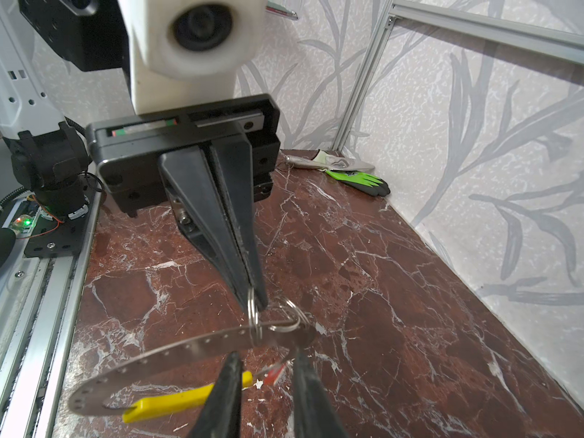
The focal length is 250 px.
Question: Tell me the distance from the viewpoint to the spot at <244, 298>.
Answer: 11.0 cm

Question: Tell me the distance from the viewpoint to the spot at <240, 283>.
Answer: 11.0 cm

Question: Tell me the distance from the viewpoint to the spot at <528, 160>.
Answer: 51.0 cm

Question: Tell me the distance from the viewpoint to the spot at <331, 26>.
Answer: 69.9 cm

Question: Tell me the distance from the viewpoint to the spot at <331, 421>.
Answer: 6.3 cm

